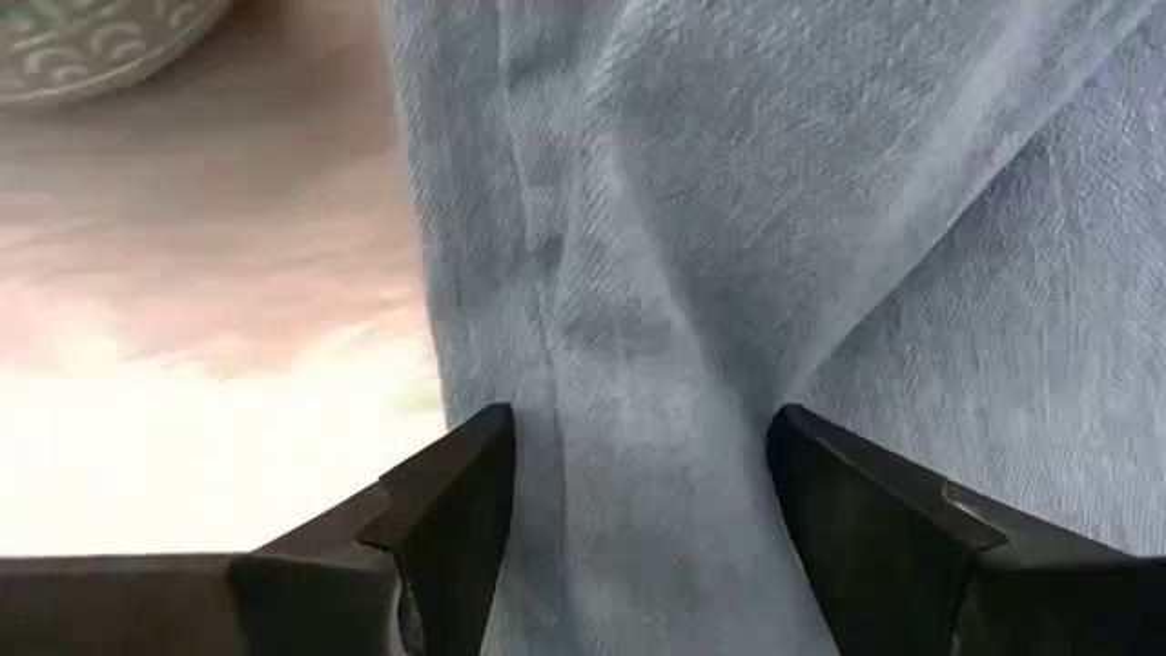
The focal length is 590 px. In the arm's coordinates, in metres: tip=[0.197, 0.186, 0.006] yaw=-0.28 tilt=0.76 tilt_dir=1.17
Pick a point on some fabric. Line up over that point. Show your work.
Fabric: at (731, 274)
Where the gripper would land: (642, 435)
Error right in the image: about 0.013 m
Error up in the image: about 0.024 m
Image right, in the arm's axes = (cos(yaw), sin(yaw)) = (cos(-0.28), sin(-0.28)) = (0.961, -0.276)
Image up, in the arm's axes = (-sin(yaw), cos(yaw)) = (0.276, 0.961)
Move = error right * image right + error up * image up = 0.013 * (0.961, -0.276) + 0.024 * (0.276, 0.961) = (0.019, 0.019) m
Goal = tip + move = (0.197, 0.186) + (0.019, 0.019) = (0.216, 0.205) m
Distance to move = sqrt(0.019^2 + 0.019^2) = 0.027 m
Lined up already (within 0.02 m)? 0.027 >= 0.02, so no
